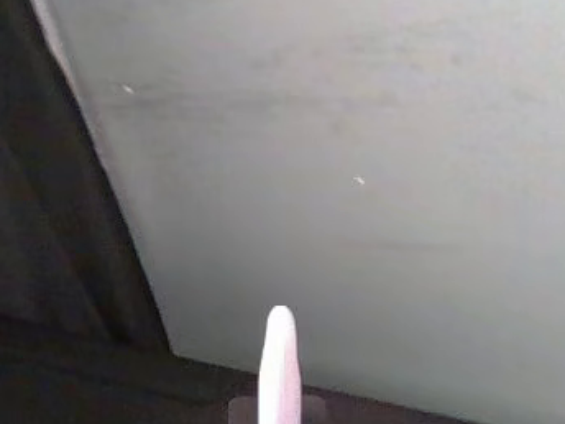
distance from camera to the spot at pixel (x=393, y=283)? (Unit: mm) 849 mm
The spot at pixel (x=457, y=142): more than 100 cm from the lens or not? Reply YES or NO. NO
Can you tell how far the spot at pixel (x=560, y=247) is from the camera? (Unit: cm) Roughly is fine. 72 cm
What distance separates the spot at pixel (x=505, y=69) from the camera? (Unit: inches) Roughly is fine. 26 in
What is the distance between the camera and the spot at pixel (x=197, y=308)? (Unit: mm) 1061 mm
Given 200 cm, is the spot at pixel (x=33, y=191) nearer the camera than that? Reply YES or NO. YES
